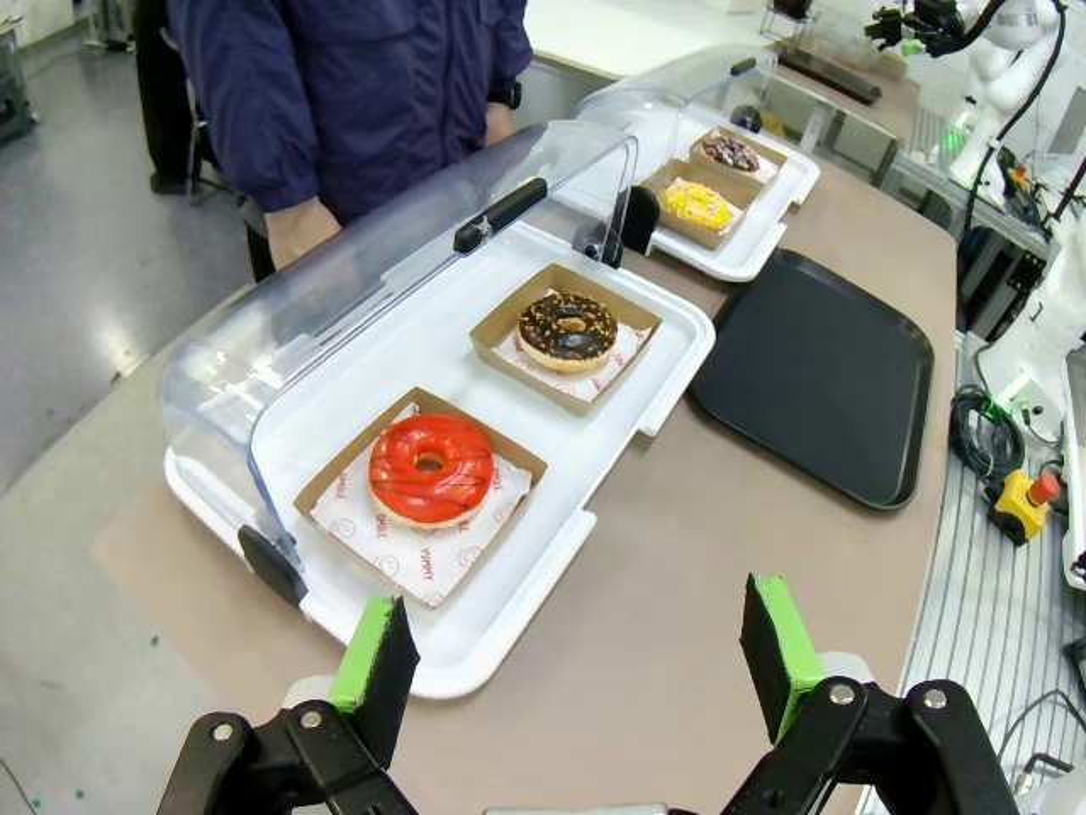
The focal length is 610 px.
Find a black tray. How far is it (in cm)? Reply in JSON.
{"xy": [817, 369], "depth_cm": 63.0}
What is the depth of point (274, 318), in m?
0.335
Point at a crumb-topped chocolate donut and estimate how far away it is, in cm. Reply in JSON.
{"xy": [567, 331], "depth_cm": 56.3}
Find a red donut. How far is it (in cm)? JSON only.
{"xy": [431, 462], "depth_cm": 45.5}
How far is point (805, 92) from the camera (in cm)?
130.0
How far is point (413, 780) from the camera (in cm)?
34.6
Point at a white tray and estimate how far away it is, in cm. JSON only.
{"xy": [465, 635], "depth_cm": 40.7}
